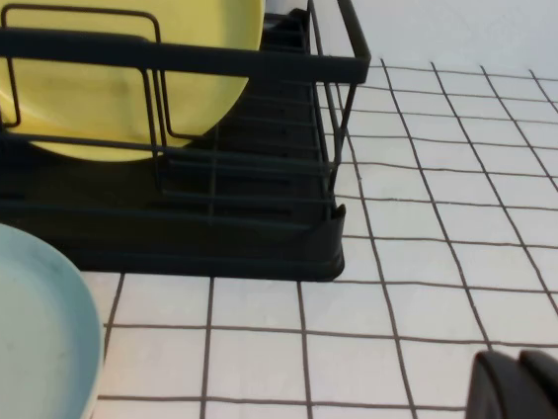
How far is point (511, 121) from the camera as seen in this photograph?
531 millimetres

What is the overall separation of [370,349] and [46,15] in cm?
26.9

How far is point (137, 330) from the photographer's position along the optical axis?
12.12 inches

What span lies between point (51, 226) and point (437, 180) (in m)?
0.27

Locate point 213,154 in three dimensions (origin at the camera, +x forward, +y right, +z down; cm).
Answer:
(33.3, -3.6, -3.1)

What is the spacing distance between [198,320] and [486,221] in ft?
0.72

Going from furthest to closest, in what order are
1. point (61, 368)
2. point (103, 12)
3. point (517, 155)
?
point (517, 155) → point (103, 12) → point (61, 368)

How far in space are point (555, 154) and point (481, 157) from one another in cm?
6.7

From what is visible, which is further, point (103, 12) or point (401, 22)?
point (401, 22)

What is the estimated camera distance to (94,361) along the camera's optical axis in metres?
0.27

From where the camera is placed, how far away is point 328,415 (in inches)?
11.20

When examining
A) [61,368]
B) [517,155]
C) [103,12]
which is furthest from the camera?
[517,155]

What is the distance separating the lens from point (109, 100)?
1.283 feet

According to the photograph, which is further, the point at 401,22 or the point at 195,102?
the point at 401,22

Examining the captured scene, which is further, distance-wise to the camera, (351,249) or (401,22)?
(401,22)

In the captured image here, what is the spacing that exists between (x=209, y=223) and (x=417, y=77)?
1.049 ft

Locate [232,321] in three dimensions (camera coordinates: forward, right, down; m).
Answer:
(0.320, -0.025, 0.061)

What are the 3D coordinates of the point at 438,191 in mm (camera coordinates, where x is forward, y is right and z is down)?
(442, 117, -13)

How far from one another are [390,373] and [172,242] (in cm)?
13.8

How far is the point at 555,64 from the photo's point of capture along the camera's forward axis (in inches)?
23.92

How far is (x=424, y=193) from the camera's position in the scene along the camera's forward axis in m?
0.44

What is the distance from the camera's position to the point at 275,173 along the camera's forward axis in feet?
1.28

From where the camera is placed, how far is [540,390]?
0.10 meters
